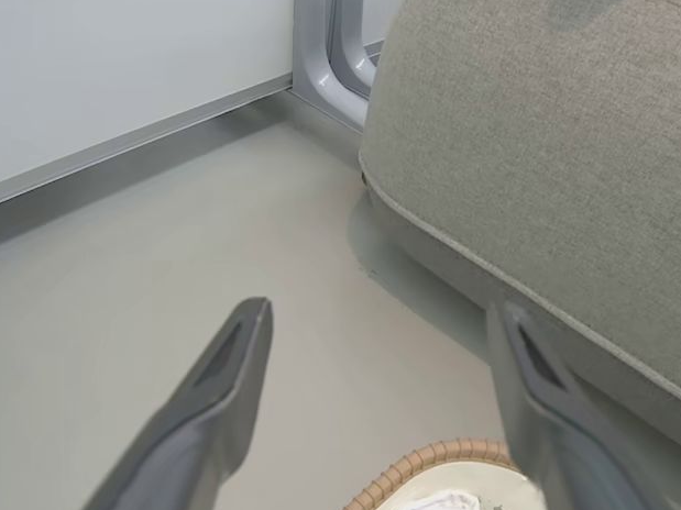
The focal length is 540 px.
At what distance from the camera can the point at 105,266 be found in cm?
48.7

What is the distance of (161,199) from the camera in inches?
21.97

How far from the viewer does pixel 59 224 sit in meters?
0.515

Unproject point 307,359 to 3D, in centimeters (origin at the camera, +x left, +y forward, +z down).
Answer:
(2.7, 44.6, 8.8)

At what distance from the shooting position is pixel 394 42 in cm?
40.2

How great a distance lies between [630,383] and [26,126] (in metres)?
0.507

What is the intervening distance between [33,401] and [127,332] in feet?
0.275

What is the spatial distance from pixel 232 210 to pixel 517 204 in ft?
0.999

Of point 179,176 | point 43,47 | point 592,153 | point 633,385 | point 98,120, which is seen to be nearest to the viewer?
point 592,153

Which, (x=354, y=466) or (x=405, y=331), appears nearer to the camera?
(x=354, y=466)

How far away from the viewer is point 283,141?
2.183 ft

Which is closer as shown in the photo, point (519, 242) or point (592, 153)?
point (592, 153)

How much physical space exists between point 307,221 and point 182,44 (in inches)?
8.00

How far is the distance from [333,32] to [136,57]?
0.244m

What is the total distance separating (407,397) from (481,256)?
0.424ft

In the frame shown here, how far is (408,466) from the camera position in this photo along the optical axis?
255 millimetres

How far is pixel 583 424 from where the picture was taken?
77 mm

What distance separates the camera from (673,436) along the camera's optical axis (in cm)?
37.0

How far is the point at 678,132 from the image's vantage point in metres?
0.286

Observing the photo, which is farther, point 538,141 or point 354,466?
point 354,466

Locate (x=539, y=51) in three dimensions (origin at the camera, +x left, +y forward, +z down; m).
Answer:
(-0.119, 0.321, -0.121)

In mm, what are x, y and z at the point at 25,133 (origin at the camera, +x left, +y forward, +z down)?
(256, 450, -99)

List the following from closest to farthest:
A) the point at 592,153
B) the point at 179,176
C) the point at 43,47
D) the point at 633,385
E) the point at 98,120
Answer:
the point at 592,153, the point at 633,385, the point at 43,47, the point at 98,120, the point at 179,176
